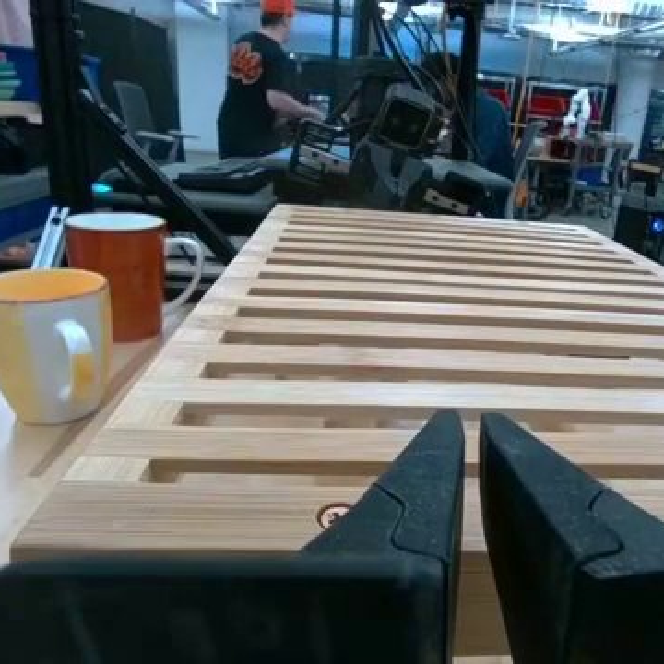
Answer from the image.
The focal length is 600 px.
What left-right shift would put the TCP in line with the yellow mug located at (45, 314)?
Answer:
The lateral move that lines the hand up with the yellow mug located at (45, 314) is 27.2 centimetres to the left.
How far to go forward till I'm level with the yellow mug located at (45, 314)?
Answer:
The yellow mug located at (45, 314) lies ahead of the gripper tips, along the gripper axis, by 30.0 centimetres.
